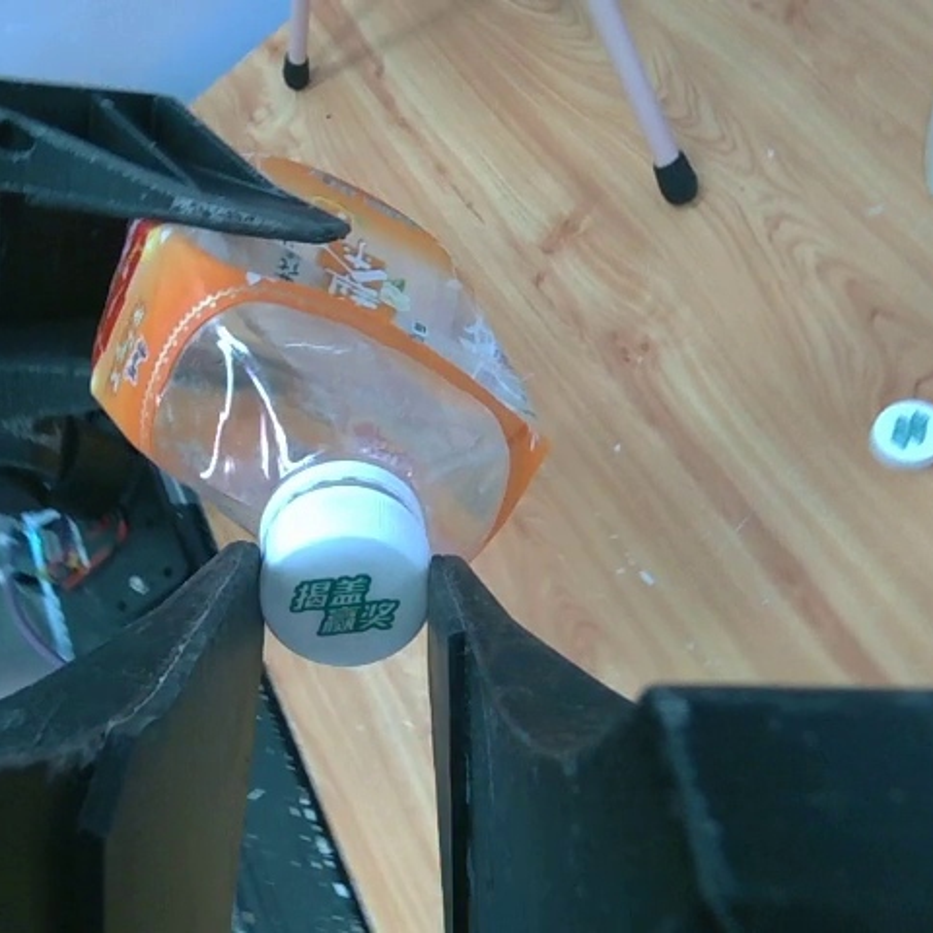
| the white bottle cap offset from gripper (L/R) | right by 1 mm |
